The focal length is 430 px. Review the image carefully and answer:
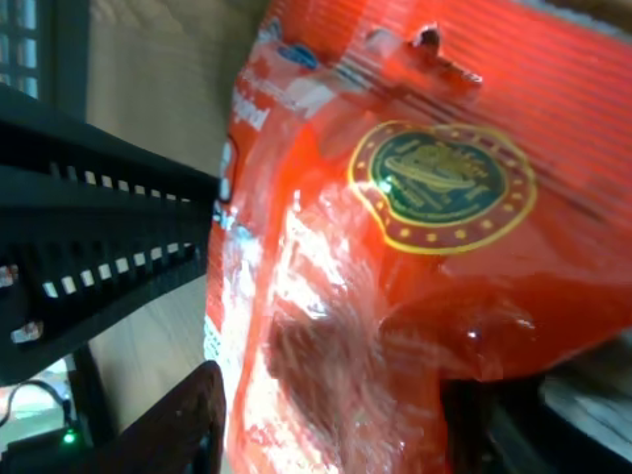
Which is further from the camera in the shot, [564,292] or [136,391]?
[136,391]

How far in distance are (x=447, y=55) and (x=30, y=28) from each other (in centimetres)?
46.9

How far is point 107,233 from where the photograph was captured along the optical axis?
111 mm

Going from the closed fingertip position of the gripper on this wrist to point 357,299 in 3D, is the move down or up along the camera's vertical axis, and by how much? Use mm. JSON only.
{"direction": "up", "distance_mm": 24}

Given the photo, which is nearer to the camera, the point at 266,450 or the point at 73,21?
the point at 266,450

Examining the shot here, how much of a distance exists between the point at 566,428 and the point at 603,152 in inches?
1.64

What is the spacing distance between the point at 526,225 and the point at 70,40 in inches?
19.96

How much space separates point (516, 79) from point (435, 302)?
0.043 m

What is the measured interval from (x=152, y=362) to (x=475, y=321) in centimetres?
29.6

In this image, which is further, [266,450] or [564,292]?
[266,450]

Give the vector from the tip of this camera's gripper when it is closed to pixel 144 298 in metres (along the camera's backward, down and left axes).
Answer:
(-0.035, -0.016, 0.055)

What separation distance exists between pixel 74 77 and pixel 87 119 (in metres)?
0.044

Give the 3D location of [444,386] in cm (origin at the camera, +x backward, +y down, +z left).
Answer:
(-6.6, 2.3, -2.0)

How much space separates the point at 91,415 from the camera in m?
0.457

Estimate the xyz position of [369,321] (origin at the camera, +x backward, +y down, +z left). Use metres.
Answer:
(-0.070, 0.014, -0.009)

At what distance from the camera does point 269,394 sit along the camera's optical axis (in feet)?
0.307

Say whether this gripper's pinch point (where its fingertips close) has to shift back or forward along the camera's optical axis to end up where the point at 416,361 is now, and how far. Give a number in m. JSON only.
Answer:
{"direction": "back", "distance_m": 0.028}

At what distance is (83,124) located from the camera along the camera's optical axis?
127 millimetres

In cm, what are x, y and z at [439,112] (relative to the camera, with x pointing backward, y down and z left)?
(-7.8, -2.3, -2.3)

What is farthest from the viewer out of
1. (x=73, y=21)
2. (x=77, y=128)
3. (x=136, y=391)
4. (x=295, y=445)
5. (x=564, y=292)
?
(x=73, y=21)

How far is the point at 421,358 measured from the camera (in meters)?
0.066

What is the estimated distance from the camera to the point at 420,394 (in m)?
0.067

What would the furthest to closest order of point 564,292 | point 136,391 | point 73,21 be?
point 73,21 > point 136,391 > point 564,292

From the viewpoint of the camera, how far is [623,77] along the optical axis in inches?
2.53

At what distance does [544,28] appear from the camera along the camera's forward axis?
7.2 centimetres

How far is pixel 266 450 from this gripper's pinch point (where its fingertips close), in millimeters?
20

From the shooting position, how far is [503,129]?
0.073 m
